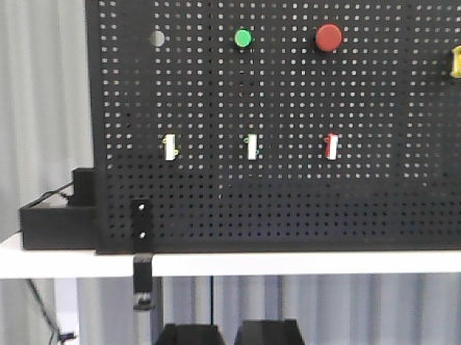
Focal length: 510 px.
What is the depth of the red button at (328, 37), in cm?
71.0
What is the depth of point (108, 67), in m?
0.770
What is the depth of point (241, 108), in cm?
79.3
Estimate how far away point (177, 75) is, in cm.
77.7
